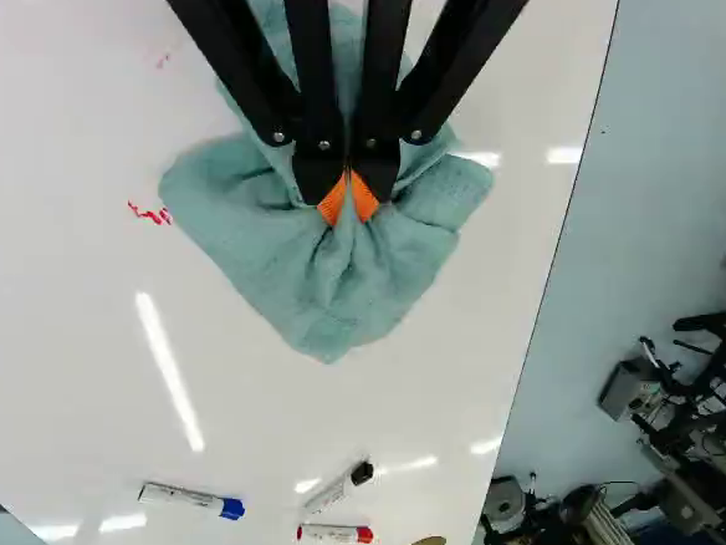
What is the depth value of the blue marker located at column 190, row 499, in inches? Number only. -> 12.9
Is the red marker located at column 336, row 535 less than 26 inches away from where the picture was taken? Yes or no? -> Yes
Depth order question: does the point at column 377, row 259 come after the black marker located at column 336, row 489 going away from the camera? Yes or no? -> No
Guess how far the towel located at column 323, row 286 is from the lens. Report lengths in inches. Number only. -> 7.7
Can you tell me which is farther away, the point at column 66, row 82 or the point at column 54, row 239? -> point at column 54, row 239
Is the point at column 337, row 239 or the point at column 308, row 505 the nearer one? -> point at column 337, row 239
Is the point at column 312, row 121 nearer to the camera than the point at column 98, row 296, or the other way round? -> point at column 312, row 121
